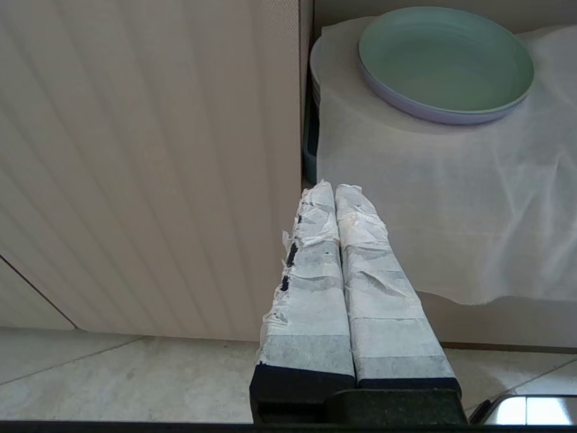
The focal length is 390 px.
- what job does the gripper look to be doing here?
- Possibly opening or closing a cabinet
- between pixel <402, 55> and the ribbed cabinet door at <97, 150> which is further from camera
- Pixel <402, 55>.
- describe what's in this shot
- A gripper with tape-wrapped fingers points toward a pale ribbed panel, beside a white sheet with shallow round dishes on it, above a light tiled floor.
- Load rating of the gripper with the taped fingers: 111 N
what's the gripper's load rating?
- The gripper's load rating is 111 N.
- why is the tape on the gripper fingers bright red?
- It isn't red, it's white.
